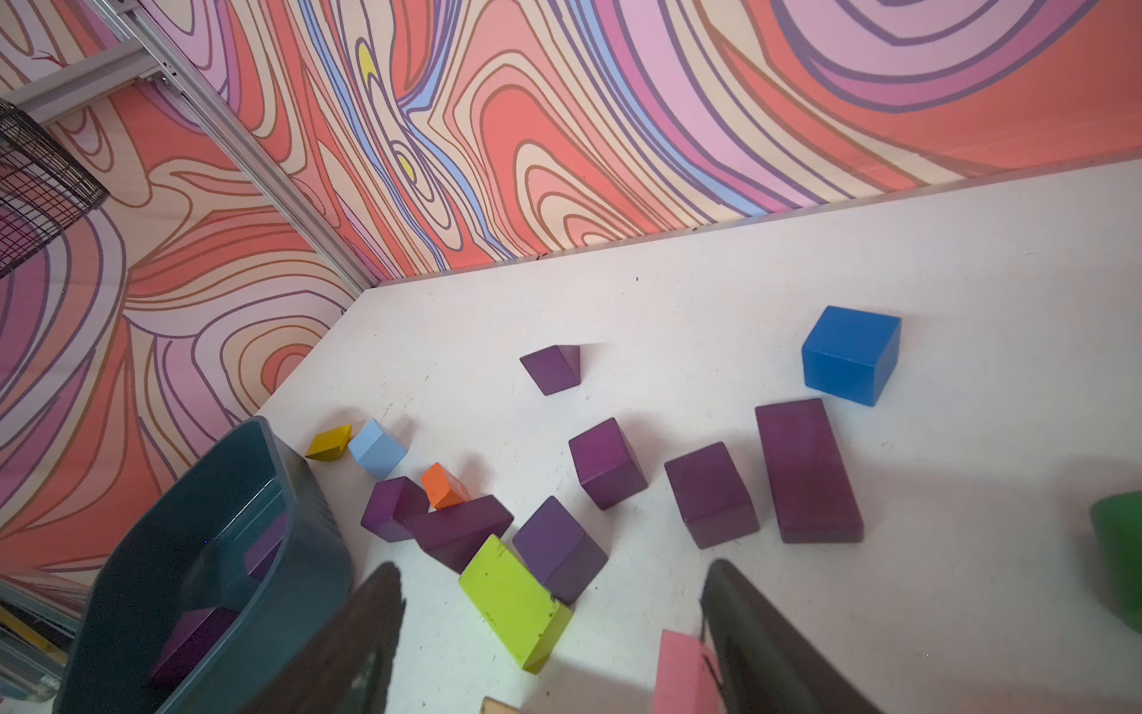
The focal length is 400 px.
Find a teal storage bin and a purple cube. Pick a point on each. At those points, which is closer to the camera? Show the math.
Teal storage bin: at (172, 569), depth ~ 37.1 cm
Purple cube: at (715, 507), depth ~ 17.1 cm
Compare the depths: 17.1 < 37.1
Closer: purple cube
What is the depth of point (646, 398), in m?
0.264
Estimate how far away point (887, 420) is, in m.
0.187
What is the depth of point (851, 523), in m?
0.157
